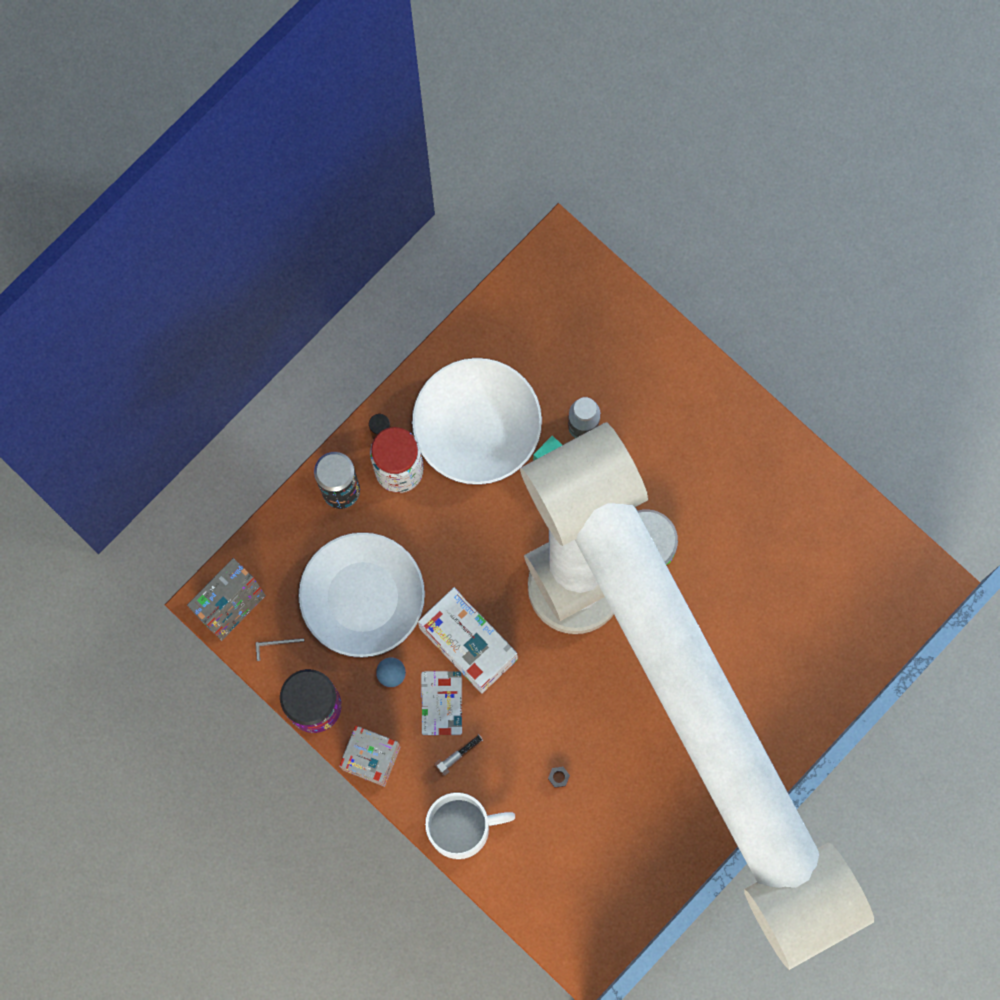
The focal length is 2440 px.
[request] Which is further off, the spot at pixel <979, 556> or the spot at pixel <314, 588>?
[reply] the spot at pixel <979, 556>
[request] Which is further off, the spot at pixel <535, 482> or the plate at <361, 594>?
[reply] the plate at <361, 594>
[request] i need the depth for the bolt at <456, 756>
(in meters)
[reply] about 3.27 m
[request] what is distance between the plate at <361, 594> and the card at <441, 703>
(in meters)
[reply] about 0.19 m
